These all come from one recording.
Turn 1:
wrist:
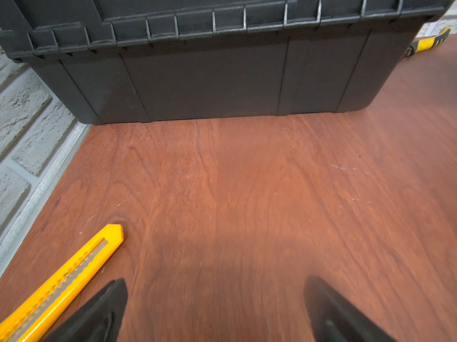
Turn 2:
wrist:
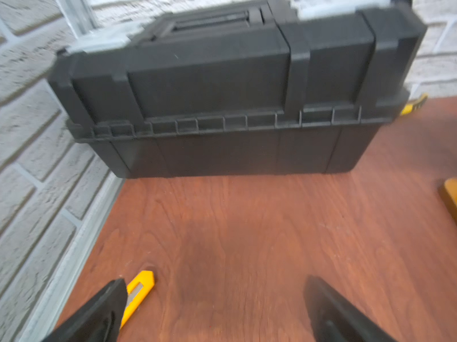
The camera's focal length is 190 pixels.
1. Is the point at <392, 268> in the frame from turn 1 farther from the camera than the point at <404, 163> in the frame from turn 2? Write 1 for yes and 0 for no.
0
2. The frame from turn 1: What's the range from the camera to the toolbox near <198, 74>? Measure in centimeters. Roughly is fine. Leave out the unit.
21
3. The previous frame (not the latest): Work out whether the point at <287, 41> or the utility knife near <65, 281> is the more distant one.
point at <287, 41>
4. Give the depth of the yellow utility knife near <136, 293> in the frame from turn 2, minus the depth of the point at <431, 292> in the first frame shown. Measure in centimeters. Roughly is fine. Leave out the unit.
7
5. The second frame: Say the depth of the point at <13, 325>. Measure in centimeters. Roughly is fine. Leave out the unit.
22
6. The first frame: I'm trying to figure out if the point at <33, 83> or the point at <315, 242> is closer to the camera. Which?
point at <315, 242>
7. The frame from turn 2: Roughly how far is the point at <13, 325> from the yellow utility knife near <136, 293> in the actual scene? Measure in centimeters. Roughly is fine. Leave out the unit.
17
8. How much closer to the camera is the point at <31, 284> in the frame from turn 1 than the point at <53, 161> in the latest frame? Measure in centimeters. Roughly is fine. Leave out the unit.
11
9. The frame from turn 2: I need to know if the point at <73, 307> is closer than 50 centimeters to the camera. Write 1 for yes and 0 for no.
1
